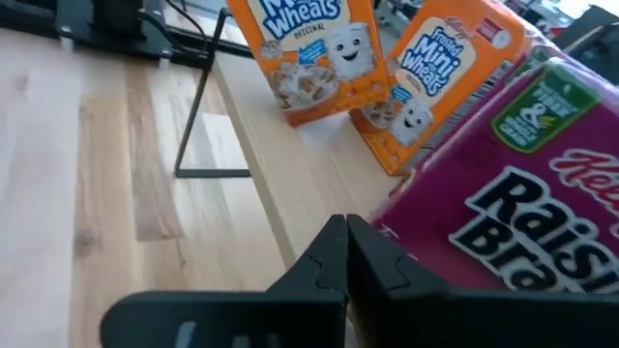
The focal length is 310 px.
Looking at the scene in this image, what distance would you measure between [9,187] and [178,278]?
5.99 inches

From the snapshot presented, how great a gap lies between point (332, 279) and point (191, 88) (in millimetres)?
440

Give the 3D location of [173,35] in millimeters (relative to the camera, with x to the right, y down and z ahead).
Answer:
(-202, -204, 452)

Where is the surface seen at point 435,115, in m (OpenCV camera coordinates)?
(0.084, -0.041, 0.213)

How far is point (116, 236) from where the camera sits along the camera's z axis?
10.36 inches

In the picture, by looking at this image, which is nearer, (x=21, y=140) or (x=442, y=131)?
(x=442, y=131)

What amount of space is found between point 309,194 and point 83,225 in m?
0.20

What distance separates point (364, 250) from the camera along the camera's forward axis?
7.7cm

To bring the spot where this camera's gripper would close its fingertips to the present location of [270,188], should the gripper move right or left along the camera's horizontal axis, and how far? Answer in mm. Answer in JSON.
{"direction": "left", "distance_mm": 34}

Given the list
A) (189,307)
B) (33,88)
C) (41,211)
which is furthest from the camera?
(33,88)

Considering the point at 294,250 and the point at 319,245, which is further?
the point at 294,250

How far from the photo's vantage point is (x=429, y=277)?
0.06 meters

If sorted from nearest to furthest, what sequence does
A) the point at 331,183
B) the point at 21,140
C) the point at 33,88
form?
the point at 331,183, the point at 21,140, the point at 33,88

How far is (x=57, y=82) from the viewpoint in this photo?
339 millimetres

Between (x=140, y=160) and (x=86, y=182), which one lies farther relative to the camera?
(x=140, y=160)

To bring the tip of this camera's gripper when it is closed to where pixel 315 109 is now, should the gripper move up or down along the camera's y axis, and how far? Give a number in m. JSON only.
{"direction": "up", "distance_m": 0.064}

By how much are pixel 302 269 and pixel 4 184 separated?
0.999 feet

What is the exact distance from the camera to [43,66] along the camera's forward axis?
344 mm

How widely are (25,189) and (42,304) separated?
0.10 meters

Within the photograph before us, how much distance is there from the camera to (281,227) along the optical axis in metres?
0.17

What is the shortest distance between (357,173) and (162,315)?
199 millimetres

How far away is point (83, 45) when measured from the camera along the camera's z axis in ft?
1.28

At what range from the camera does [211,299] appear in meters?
0.03

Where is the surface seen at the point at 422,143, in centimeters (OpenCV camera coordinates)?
(7.7, -2.3, 22.1)

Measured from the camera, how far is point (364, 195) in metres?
0.21

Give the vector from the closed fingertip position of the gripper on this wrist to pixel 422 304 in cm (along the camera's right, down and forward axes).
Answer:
(0.6, 0.1, -6.1)

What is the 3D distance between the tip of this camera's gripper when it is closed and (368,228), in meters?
0.02
